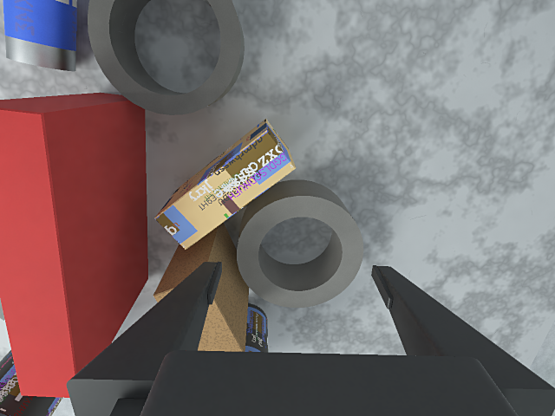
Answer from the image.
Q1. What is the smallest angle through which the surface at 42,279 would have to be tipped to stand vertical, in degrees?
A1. 90

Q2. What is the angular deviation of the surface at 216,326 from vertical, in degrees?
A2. 90

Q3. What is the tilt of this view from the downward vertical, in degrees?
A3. 21

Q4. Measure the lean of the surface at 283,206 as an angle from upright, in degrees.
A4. 90

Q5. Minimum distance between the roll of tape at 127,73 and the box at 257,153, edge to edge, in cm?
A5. 3.7

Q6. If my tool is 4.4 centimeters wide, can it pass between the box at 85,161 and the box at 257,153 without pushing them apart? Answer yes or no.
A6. no

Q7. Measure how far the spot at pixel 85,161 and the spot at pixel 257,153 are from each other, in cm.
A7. 10.7

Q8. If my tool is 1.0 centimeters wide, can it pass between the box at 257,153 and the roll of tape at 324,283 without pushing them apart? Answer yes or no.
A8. yes

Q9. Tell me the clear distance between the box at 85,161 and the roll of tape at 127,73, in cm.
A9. 0.3

